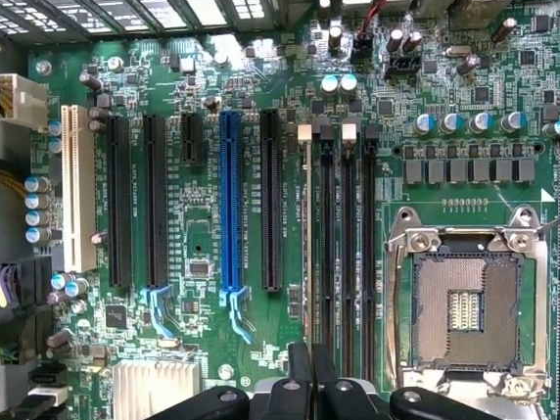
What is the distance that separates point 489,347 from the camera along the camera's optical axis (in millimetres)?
188

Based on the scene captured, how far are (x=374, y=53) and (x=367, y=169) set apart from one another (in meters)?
0.059

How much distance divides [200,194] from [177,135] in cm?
3.4

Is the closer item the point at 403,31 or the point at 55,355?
the point at 403,31

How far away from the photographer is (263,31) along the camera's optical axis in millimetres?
199

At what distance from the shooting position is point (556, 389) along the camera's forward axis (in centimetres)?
18.6

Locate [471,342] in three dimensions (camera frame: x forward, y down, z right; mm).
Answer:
(188, 65, 95)

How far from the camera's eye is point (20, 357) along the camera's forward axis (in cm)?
19.0

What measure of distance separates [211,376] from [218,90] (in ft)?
0.498

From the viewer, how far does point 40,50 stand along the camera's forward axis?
0.692 ft

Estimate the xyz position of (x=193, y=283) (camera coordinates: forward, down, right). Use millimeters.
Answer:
(205, 39, -46)

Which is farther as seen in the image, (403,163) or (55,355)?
(55,355)

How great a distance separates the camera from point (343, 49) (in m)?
0.195

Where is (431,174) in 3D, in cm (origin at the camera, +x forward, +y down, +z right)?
(18.5, -1.7, 7.3)

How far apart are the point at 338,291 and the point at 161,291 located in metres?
0.090

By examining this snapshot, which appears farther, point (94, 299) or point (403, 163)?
point (94, 299)

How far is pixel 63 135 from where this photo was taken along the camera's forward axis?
0.195 meters

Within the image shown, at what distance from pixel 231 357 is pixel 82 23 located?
18.7cm

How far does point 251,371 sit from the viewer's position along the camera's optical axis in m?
0.203

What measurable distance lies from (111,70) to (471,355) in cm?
23.7

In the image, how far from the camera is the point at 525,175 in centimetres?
18.0
